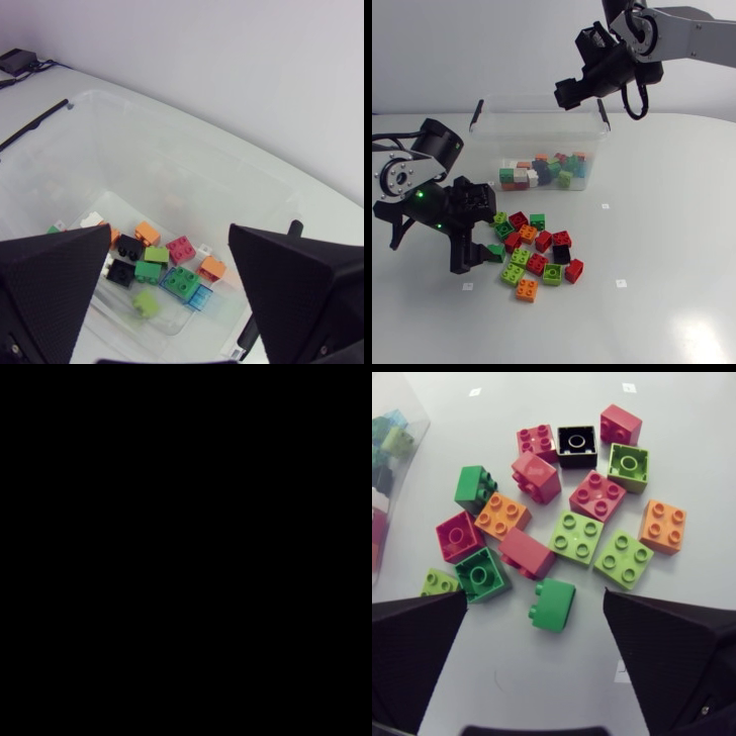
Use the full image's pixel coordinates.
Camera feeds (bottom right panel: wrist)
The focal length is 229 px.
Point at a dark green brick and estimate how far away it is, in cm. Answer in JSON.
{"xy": [554, 605], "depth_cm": 13.5}
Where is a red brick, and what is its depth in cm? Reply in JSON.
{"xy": [527, 554], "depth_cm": 14.8}
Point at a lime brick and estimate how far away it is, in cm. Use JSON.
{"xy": [439, 582], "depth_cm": 16.9}
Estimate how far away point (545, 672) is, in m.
0.152
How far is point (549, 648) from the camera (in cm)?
15.7
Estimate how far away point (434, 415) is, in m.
0.260
